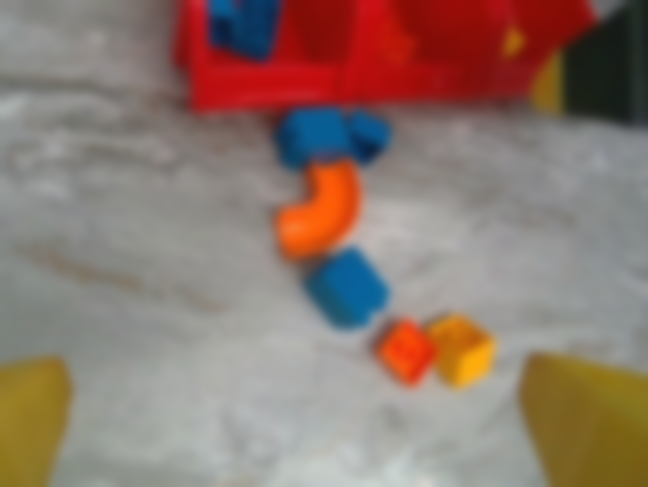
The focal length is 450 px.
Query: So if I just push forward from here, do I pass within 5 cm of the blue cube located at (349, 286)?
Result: no
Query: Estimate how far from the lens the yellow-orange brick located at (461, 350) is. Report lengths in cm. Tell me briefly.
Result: The depth is 29.6 cm.
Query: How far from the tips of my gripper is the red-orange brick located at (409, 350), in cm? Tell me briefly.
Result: The fingertips are 22.5 cm from the red-orange brick located at (409, 350).
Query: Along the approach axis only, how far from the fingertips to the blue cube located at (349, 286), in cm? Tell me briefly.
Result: Around 15.9 cm to go.
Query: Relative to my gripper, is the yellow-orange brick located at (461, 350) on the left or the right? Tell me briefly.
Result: Pretty sure it's right.
